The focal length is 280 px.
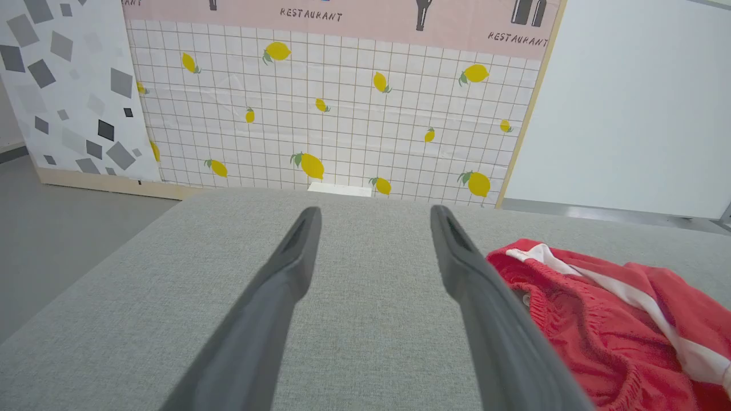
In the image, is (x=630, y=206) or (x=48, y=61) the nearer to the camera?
(x=48, y=61)

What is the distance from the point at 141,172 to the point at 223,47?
0.586 metres

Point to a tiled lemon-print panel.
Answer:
(343,113)

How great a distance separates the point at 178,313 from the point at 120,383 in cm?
6.5

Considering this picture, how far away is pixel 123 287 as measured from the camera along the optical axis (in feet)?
0.921

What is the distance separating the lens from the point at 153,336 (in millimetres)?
234

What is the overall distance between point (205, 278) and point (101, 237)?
35.35 inches

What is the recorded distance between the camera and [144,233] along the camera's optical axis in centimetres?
36.7

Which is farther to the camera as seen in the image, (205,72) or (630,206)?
(630,206)

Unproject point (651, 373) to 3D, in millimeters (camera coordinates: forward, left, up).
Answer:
(190, -212, -131)

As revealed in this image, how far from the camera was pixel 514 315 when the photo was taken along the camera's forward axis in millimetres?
72

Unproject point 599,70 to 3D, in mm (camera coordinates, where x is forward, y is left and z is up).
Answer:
(948, -834, 439)

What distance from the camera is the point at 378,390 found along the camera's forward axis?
20.6cm

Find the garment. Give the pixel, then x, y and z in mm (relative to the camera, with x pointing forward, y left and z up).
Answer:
(606, 319), at (228, -207, -106)

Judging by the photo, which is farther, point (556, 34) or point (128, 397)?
point (556, 34)

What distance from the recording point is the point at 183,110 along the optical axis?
3.037 feet

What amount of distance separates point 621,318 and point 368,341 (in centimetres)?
21.6

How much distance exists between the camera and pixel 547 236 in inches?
16.09

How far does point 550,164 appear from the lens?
1.111 meters
